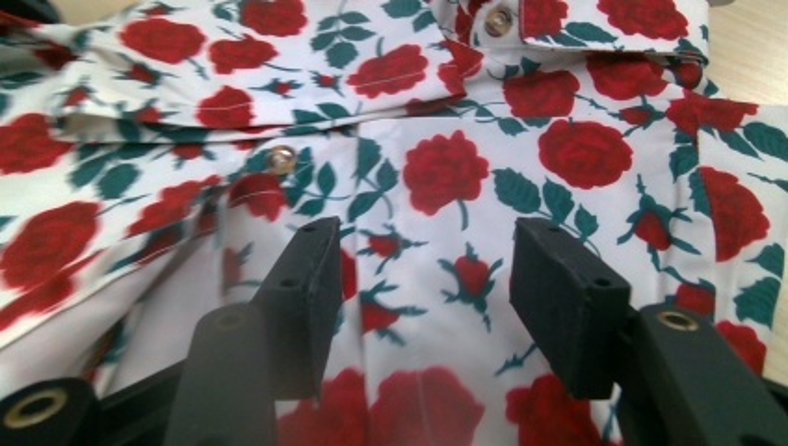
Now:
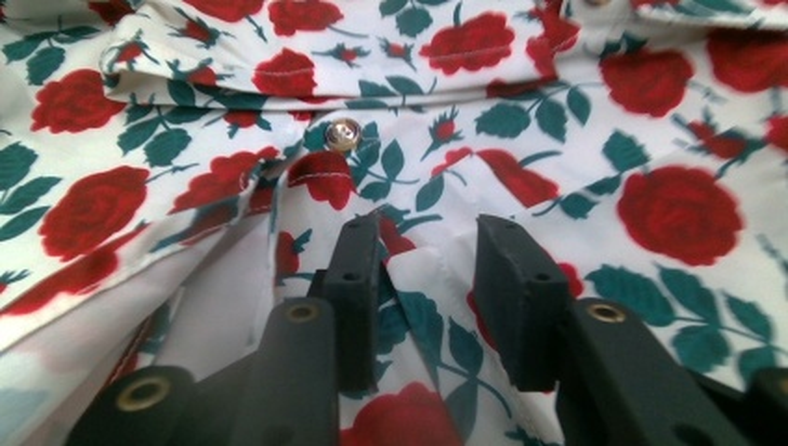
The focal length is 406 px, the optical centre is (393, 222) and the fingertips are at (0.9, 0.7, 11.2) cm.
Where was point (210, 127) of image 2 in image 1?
[158, 160]
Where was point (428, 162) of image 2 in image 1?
[358, 178]
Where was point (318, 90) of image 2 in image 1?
[257, 121]
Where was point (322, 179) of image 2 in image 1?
[259, 199]
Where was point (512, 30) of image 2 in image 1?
[425, 58]
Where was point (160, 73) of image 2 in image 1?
[108, 114]
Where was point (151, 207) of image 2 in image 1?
[104, 235]
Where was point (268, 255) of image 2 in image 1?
[213, 269]
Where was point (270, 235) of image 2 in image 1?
[214, 251]
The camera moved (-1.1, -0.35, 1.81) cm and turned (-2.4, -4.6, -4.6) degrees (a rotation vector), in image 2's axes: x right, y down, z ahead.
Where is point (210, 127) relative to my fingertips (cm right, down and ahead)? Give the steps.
Match in image 1: (158, 160)
Lens distortion: small
Without the rotation = (158, 160) rotated by (2.4, 4.6, 4.6) degrees = (204, 129)
Disparity in x = 204 - 210 = -6 px, too small to triangulate
Depth by eye ≈ 14.1 cm
Right of the camera = (x - centre x) · depth / focal length = (210 - 393) · 14.1 / 406 = -6.4 cm
Down from the camera = (y - centre y) · depth / focal length = (127 - 222) · 14.1 / 406 = -3.3 cm
Offset = (right, down, depth) - fingertips = (-6.4, -3.3, 14.1) - (0.9, 0.7, 11.2) = (-7.3, -4.0, 2.9) cm
Would closing now pinch that exact spot? no
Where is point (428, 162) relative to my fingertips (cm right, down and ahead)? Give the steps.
Match in image 1: (358, 178)
Lens distortion: small
Without the rotation = (358, 178) rotated by (2.4, 4.6, 4.6) degrees = (395, 160)
Disparity in x = 395 - 428 = -33 px
Pixels from centre = 395 - 393 = 2 px
Depth = (focal length · move right - pixels from centre · move ahead) / disparity = (406 · (-1.1) - 2 · 1.81) / (-33) = (-446.6 - 3.62) / (-33) = -450.22 / (-33) = 13.6 cm
Right of the camera = (x - centre x) · depth / focal length = (428 - 393) · 13.6 / 406 = 1.2 cm
Down from the camera = (y - centre y) · depth / focal length = (162 - 222) · 13.6 / 406 = -2.0 cm
Offset = (right, down, depth) - fingertips = (1.2, -2.0, 13.6) - (0.9, 0.7, 11.2) = (0.3, -2.7, 2.4) cm
Would closing now pinch that exact spot? no
